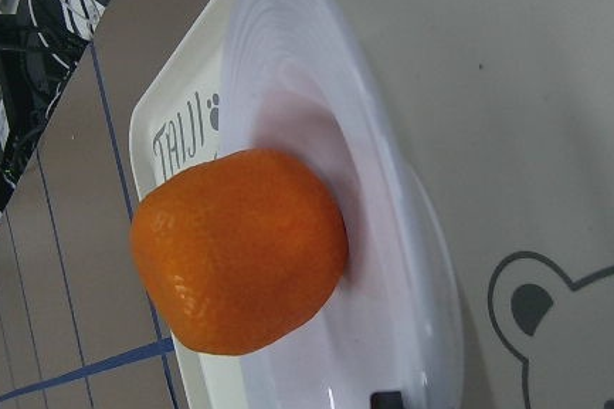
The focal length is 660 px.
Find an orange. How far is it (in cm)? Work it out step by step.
Pixel: (238, 242)
Edges: (150, 296), (335, 203)
Apparent size = sqrt((335 - 150)**2 + (296 - 203)**2) = 207 px
True size ~ 6.8 cm
Depth = focal length * true size / apparent size = 660 * 6.8 / 207 = 21.7 cm
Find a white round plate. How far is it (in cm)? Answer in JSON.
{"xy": [298, 88], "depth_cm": 22.2}
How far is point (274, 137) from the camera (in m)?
0.245
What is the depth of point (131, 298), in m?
0.505
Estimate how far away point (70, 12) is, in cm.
68.0
